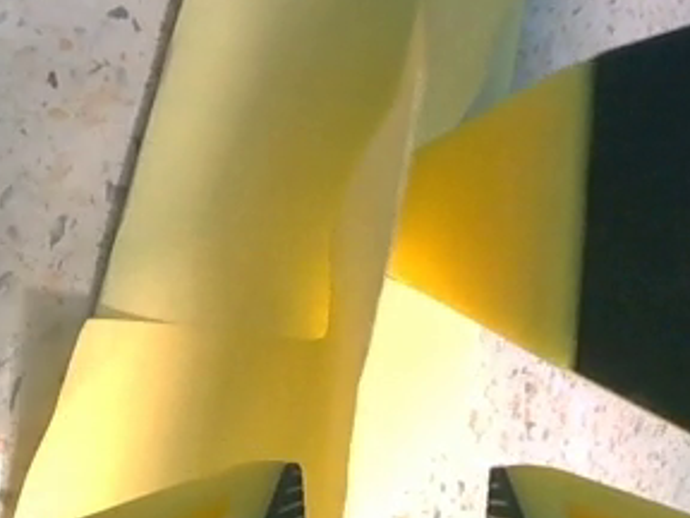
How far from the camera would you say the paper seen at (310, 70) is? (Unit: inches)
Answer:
approximately 5.6 inches
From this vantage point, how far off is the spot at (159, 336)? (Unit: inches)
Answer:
approximately 4.9 inches
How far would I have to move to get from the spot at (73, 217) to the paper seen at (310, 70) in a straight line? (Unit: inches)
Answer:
approximately 1.9 inches
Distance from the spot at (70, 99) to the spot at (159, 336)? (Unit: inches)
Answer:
approximately 1.3 inches
